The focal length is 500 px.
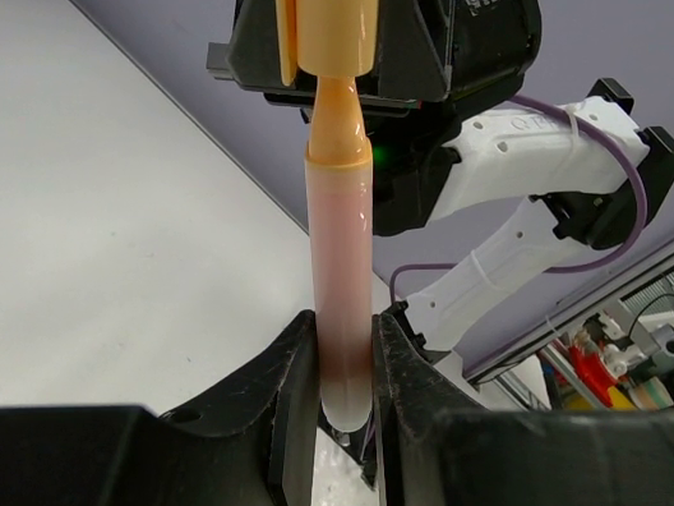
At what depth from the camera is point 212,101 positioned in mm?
833

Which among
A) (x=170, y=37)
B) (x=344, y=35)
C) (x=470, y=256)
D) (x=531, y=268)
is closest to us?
(x=344, y=35)

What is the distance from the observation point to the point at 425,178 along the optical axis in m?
0.295

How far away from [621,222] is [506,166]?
0.519 ft

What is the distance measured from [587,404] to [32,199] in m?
1.525

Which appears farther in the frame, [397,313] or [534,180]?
[397,313]

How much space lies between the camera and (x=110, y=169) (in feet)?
1.898

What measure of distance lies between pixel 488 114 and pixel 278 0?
0.273 metres

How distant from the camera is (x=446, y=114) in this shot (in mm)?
278

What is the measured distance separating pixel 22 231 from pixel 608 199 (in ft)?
1.652

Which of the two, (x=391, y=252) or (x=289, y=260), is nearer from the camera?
(x=289, y=260)

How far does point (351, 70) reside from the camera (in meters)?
0.094

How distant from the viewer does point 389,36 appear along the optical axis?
4.98 inches

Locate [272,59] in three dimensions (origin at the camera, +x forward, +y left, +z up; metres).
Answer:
(0.143, 0.018, 0.054)

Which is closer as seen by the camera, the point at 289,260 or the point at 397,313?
the point at 397,313

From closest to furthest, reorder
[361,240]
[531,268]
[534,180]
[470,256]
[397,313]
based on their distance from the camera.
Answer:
1. [361,240]
2. [534,180]
3. [531,268]
4. [470,256]
5. [397,313]

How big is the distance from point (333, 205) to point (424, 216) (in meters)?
0.225

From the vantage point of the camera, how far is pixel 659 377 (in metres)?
3.914

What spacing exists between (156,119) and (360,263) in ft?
2.207

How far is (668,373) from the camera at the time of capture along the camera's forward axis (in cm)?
389.4

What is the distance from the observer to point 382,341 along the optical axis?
11.4 centimetres

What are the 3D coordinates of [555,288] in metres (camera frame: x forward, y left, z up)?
(0.825, -0.373, -0.060)

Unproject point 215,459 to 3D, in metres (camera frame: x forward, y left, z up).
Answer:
(0.047, 0.011, -0.019)
